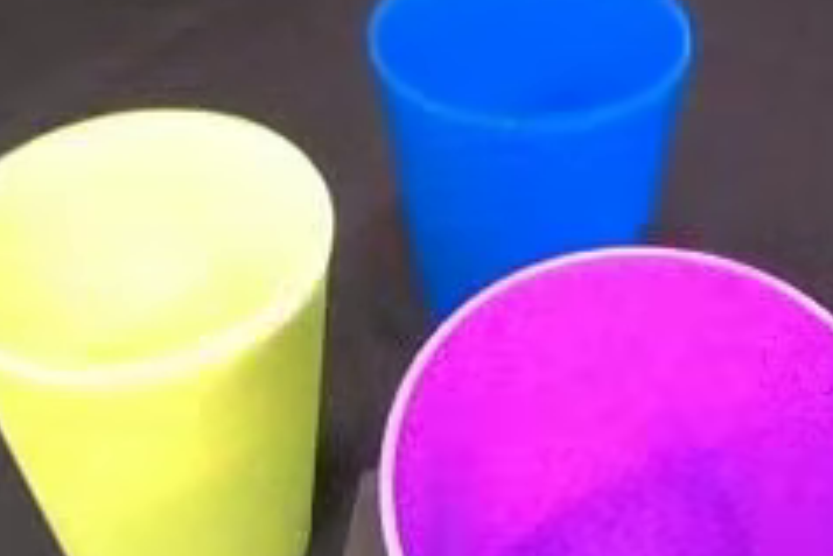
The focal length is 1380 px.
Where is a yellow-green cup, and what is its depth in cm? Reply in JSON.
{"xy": [127, 274], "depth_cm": 25.3}
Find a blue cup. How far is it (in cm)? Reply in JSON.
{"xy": [530, 64], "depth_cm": 31.3}
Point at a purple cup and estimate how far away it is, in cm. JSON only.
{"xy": [656, 484], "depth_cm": 18.6}
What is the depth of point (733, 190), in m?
0.365
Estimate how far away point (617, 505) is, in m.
0.188
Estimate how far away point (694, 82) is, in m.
0.404
